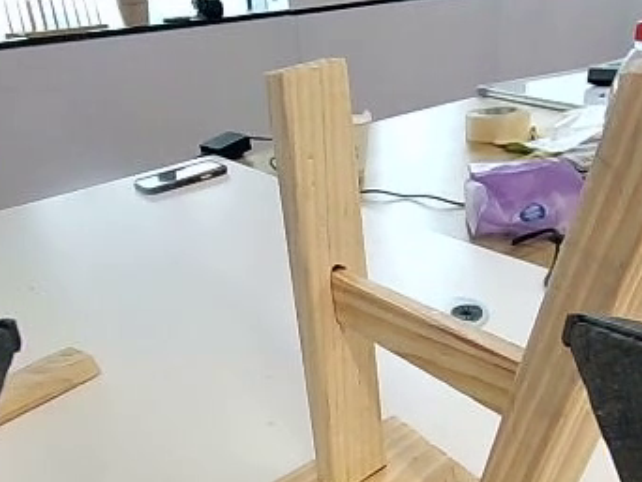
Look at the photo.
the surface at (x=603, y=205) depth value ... 14.3cm
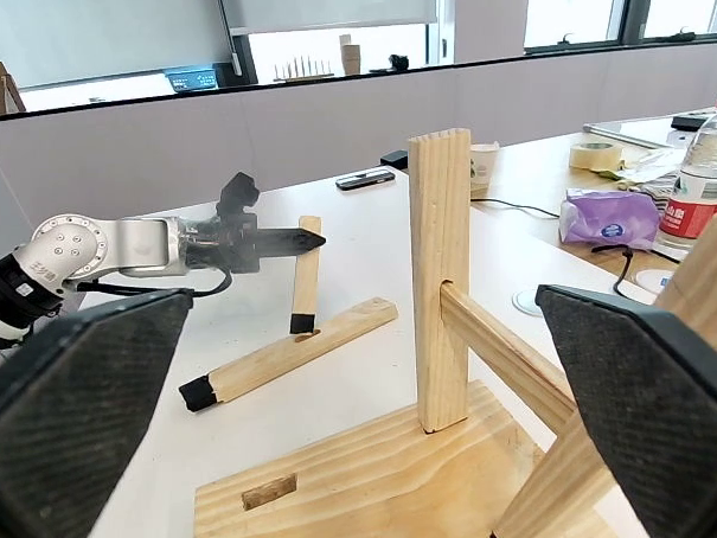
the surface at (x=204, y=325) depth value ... 47.8cm
